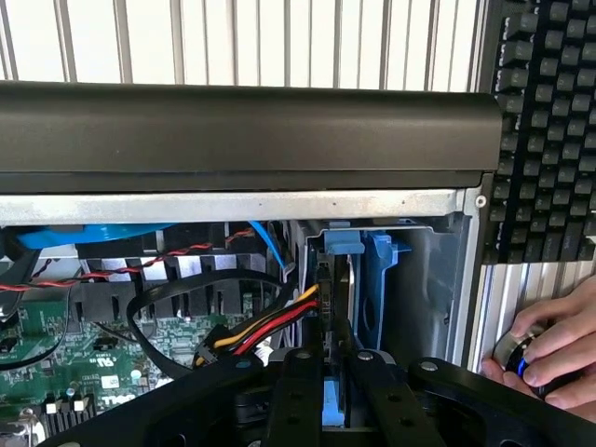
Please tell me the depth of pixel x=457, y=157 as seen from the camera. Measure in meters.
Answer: 0.144
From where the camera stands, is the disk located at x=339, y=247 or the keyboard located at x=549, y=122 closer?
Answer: disk
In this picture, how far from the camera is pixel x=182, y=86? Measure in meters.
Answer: 0.132
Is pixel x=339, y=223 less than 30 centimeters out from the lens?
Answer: yes
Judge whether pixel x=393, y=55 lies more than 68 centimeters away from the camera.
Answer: no
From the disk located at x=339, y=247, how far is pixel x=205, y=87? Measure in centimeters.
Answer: 8.2
